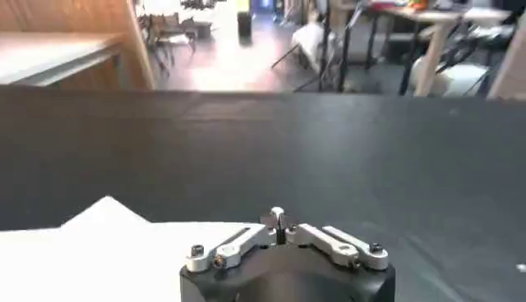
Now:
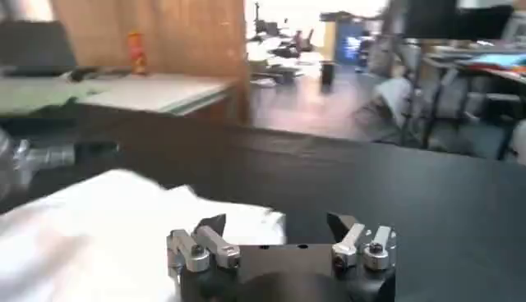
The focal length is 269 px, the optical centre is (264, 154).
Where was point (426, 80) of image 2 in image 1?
[336, 24]
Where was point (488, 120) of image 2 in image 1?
[392, 59]
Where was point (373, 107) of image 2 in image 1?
[292, 56]
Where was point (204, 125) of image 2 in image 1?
[59, 95]
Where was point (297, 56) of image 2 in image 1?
[212, 7]
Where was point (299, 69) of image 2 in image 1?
[215, 22]
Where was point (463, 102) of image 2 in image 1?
[369, 43]
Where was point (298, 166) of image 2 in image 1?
[174, 131]
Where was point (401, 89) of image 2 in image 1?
[316, 35]
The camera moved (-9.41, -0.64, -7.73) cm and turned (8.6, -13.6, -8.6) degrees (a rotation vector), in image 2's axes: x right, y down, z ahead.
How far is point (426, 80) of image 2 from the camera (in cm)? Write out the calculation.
In image 1: (336, 24)
Lens distortion: small
Corrected for the turn = (336, 24) rotated by (-8.6, 13.6, 8.6) degrees = (421, 78)
Disparity in x = 421 - 426 = -5 px, too small to triangulate
Depth ≈ 310.7 cm
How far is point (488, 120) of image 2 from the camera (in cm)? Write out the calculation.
In image 1: (392, 59)
Lens distortion: small
Corrected for the turn = (392, 59) rotated by (-8.6, 13.6, 8.6) degrees = (487, 118)
Disparity in y = 118 - 120 = -2 px, too small to triangulate
Depth ≈ 327.5 cm
